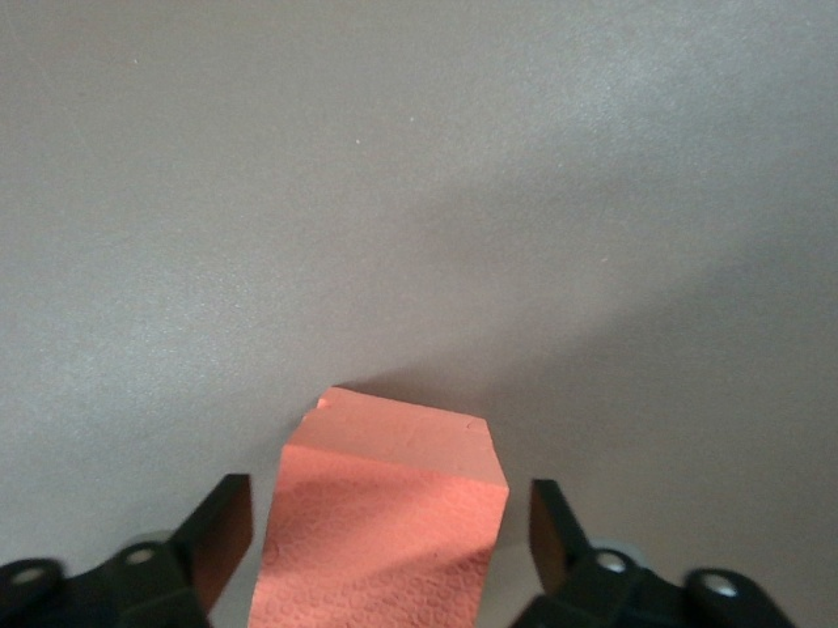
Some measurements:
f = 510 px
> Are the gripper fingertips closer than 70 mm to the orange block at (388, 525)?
Yes
